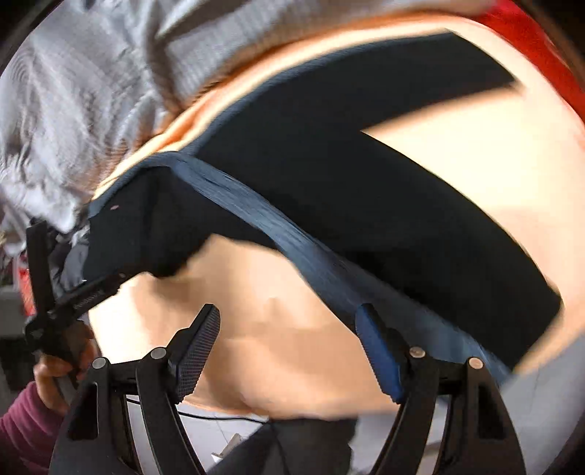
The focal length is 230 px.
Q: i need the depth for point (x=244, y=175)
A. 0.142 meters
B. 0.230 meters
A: B. 0.230 meters
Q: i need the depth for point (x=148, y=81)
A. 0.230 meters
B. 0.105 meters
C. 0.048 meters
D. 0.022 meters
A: A. 0.230 meters
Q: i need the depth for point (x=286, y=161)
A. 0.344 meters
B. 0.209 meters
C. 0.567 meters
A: B. 0.209 meters
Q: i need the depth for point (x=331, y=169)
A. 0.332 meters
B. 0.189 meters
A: B. 0.189 meters
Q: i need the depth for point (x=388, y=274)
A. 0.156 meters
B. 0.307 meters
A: A. 0.156 meters
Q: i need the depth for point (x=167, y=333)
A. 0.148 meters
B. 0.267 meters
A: B. 0.267 meters
